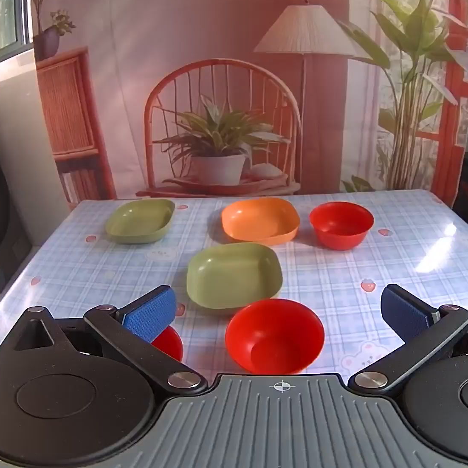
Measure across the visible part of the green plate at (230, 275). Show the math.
Physical size ≈ 15.2 cm
Edges: (187, 282), (280, 269)
Size in the image = √((280 - 187)² + (282 - 269)²) = 94 px
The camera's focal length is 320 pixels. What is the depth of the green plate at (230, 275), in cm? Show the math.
Distance from the camera = focal length × physical size / size in the image = 320 × 15.2 / 94 = 51.7 cm
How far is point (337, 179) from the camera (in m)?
0.896
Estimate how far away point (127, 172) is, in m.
0.836
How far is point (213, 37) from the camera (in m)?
0.661
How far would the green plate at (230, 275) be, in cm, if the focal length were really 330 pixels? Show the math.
Distance from the camera = focal length × physical size / size in the image = 330 × 15.2 / 94 = 53.4 cm
